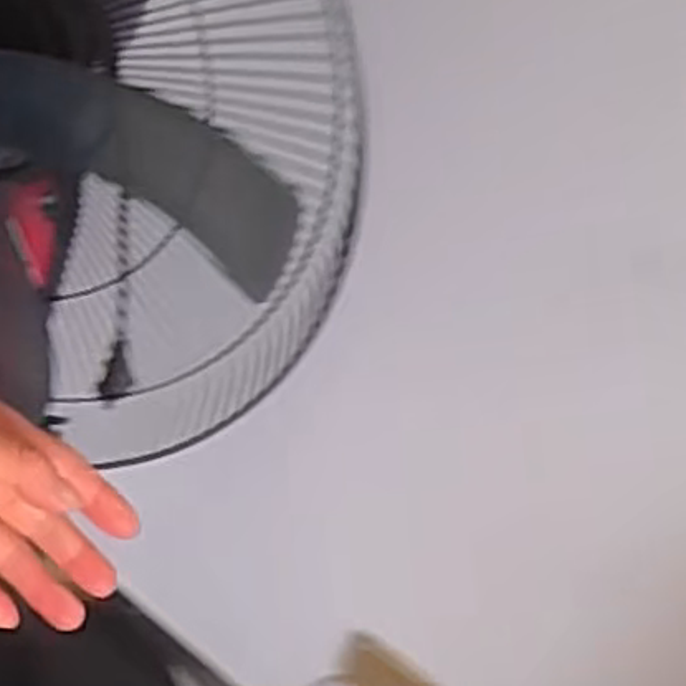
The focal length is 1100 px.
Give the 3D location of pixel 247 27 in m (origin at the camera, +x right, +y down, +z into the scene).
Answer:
(-0.043, -0.142, 0.489)

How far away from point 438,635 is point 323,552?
4.91 inches

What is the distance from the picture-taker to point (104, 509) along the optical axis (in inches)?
17.81

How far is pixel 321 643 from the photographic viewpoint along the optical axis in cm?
111.3

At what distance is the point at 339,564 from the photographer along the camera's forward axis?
1043 mm

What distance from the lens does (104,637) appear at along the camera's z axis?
4.290ft

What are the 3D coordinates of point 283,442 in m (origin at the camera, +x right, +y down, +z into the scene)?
(-0.053, 0.086, 0.973)

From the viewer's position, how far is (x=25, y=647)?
131.0 cm

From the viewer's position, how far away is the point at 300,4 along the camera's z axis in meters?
0.470

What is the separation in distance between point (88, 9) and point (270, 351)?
0.195m

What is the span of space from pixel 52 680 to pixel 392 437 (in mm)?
620

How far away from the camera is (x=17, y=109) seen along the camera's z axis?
0.488 meters

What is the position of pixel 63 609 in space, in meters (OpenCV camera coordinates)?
(-0.116, 0.111, 0.454)

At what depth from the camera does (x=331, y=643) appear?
110.6 centimetres

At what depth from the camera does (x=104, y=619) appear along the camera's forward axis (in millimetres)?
1310
